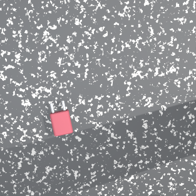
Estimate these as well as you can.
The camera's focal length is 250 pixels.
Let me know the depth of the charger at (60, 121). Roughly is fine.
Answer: 15 inches
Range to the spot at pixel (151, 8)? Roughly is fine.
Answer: 16 inches
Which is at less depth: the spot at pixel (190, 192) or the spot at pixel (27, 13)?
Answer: the spot at pixel (27, 13)
